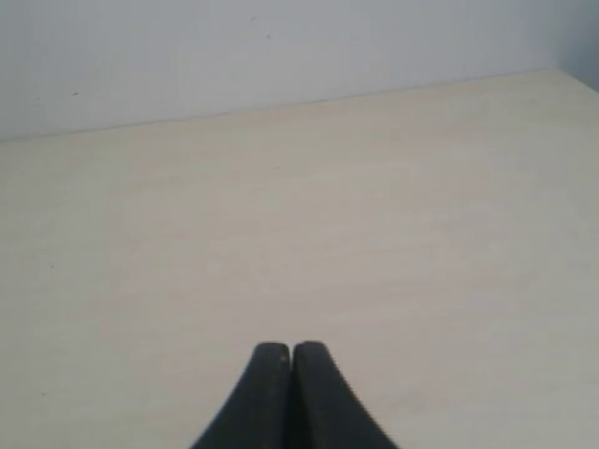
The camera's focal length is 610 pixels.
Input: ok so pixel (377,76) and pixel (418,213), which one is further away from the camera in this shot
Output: Pixel (377,76) is farther.
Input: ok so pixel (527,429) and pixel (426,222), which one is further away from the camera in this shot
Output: Pixel (426,222) is farther.
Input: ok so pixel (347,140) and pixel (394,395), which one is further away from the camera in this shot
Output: Pixel (347,140) is farther.
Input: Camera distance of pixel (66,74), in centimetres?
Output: Maybe 63.3 cm.
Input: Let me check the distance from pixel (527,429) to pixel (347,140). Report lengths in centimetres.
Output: Around 34.9 cm.
